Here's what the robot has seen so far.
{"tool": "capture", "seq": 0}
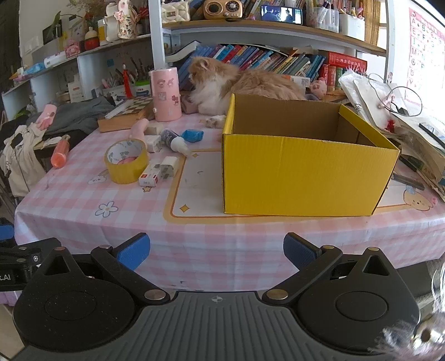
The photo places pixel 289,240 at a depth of 116 mm.
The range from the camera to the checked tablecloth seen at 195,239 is 264 mm.
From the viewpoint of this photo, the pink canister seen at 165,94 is 550 mm away.
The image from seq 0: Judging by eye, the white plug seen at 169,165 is 346 mm from the camera.
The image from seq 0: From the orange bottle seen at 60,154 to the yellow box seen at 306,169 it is 517 mm.
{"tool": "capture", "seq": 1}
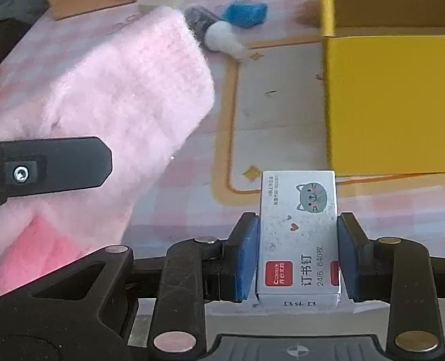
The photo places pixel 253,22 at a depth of 437 mm.
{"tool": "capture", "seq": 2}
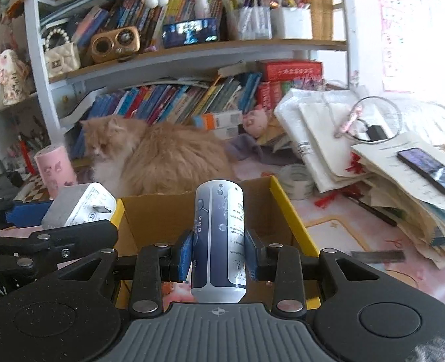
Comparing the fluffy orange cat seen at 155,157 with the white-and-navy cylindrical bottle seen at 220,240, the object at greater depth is the fluffy orange cat.
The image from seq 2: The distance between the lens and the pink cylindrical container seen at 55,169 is 481 mm.
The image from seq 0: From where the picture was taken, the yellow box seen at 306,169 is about 227 mm away.
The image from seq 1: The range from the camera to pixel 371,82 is 218 mm.
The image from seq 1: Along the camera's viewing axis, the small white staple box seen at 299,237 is 136 mm out.
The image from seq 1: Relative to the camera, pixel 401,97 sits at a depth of 221 mm.
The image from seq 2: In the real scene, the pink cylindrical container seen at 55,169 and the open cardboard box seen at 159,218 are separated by 324 mm, point to point.
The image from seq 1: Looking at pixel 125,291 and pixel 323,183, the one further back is pixel 323,183.
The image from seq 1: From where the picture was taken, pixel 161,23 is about 148 mm away.
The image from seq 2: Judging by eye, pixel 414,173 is 338 mm from the camera.
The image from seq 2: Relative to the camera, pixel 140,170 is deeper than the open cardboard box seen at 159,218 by 118 mm.
